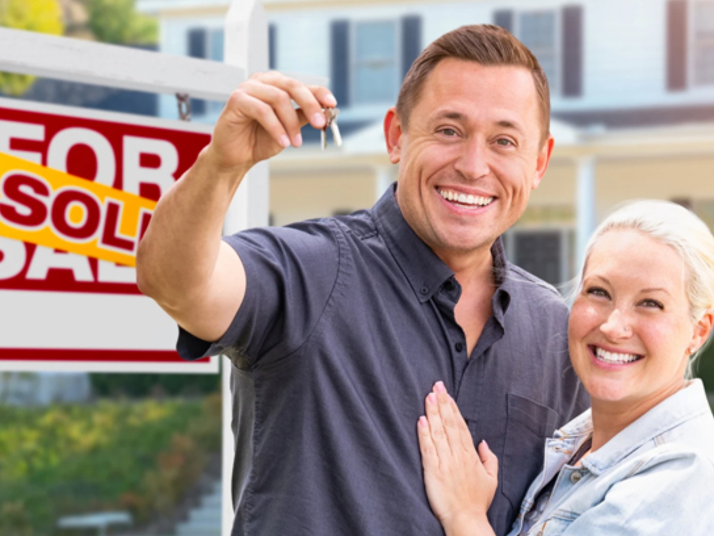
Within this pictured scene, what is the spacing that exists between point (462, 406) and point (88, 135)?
1.32 metres

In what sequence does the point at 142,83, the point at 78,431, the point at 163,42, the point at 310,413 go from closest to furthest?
the point at 310,413, the point at 142,83, the point at 78,431, the point at 163,42

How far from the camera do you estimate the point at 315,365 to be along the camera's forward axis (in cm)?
218

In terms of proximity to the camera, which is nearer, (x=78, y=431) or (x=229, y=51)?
(x=229, y=51)

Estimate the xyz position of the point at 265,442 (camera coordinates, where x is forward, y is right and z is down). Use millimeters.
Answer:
(2218, -162, 308)

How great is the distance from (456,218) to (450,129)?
170 mm

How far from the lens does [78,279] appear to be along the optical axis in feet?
10.5

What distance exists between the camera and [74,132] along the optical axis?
3152mm

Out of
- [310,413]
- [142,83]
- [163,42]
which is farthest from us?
[163,42]

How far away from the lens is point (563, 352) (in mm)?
2620

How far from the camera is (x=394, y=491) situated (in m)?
2.24

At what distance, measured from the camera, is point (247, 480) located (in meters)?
2.27

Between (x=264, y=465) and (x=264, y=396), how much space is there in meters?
0.13

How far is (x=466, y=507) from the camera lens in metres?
2.28

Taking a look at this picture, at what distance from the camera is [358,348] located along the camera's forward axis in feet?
7.31

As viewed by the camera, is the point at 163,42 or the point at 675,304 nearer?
the point at 675,304

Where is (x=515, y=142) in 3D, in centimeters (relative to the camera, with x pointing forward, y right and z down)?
(239, 30, -24)

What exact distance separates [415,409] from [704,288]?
22.7 inches

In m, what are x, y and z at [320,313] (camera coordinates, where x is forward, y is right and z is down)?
(2.19, -0.06, 0.08)

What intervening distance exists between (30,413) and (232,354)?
15.8m

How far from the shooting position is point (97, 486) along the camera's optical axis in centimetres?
1581

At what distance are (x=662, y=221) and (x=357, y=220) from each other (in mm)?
581
